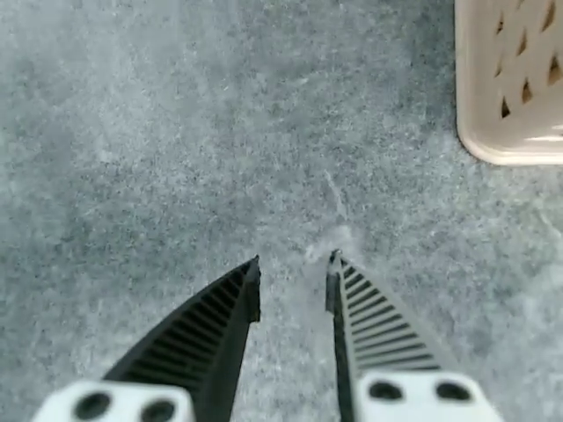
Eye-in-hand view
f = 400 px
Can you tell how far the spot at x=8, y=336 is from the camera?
roughly 18.2 cm
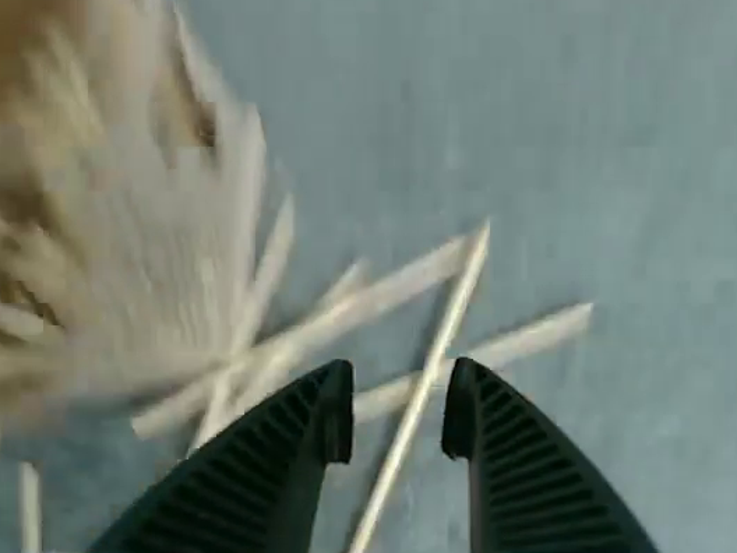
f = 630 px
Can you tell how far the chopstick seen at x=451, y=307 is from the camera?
roughly 30.4 cm
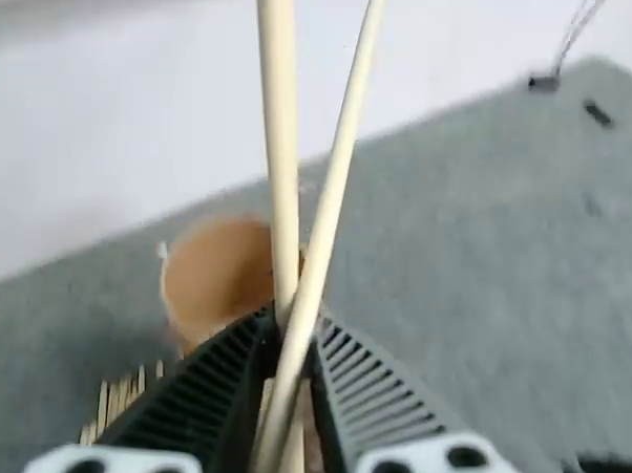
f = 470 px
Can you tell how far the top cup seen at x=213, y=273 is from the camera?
roughly 26.1 cm
